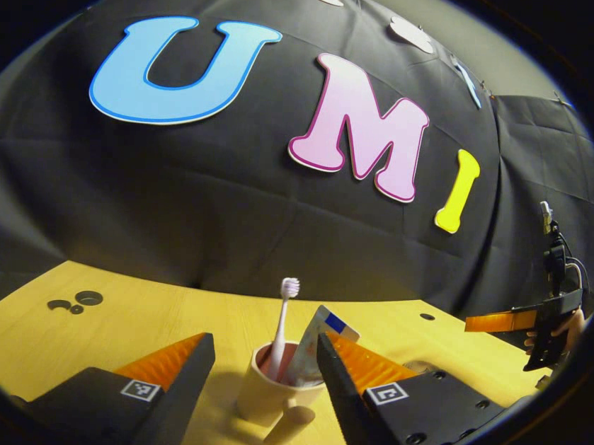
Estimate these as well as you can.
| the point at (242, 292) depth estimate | 44.5 centimetres |
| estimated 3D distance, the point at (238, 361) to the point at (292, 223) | 28.7 centimetres |
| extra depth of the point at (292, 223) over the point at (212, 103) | 12.5 centimetres |
